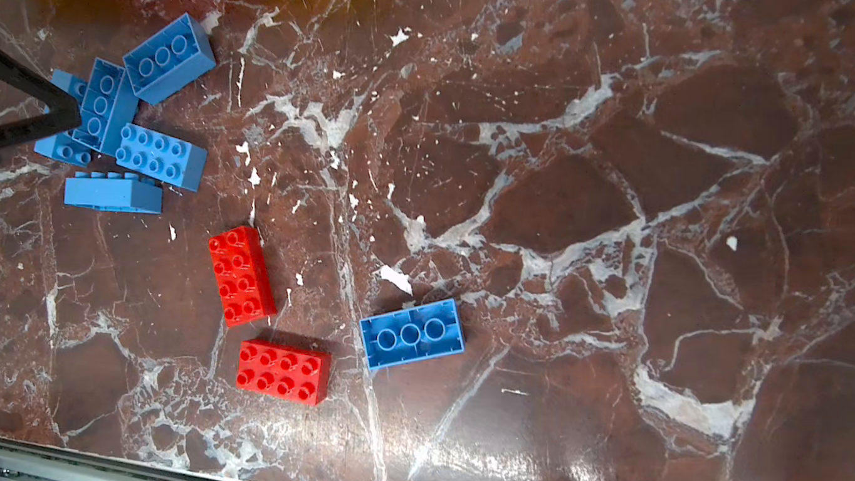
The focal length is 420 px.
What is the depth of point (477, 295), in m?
0.284
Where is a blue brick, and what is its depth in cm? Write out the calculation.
Pixel: (172, 57)
Edge pixels: (132, 85), (206, 35)
Size in the image = √((206 − 132)² + (85 − 35)²) = 89 px
Real size ≈ 7.1 cm
Distance = focal length × real size / size in the image = 420 × 7.1 / 89 = 33.5 cm
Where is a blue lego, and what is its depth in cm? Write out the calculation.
Pixel: (118, 193)
Edge pixels: (65, 189), (161, 194)
Size in the image = √((161 − 65)² + (194 − 189)²) = 96 px
Real size ≈ 7.1 cm
Distance = focal length × real size / size in the image = 420 × 7.1 / 96 = 31.1 cm
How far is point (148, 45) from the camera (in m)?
0.324
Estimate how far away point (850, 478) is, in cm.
23.4
